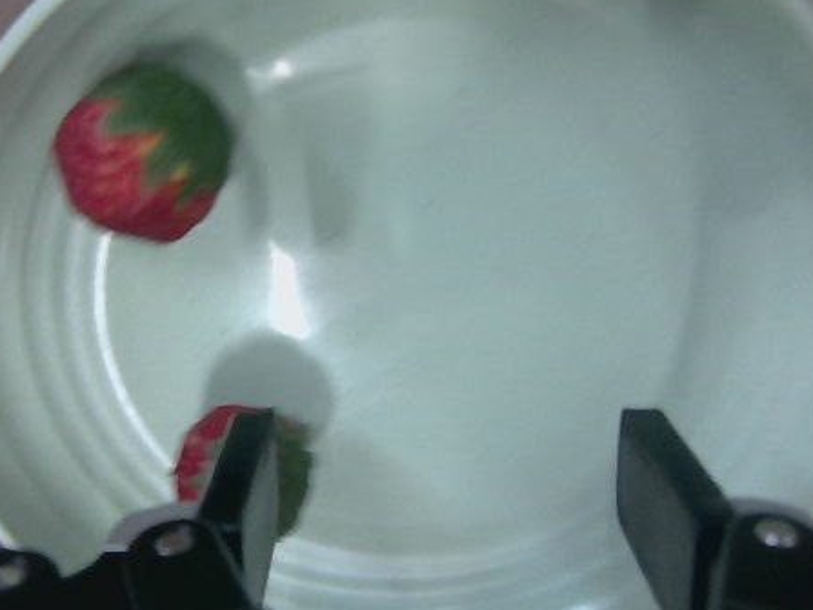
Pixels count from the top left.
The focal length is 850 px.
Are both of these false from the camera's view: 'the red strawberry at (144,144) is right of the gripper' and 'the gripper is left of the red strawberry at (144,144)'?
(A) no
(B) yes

(B) yes

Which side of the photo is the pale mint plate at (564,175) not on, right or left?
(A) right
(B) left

(B) left

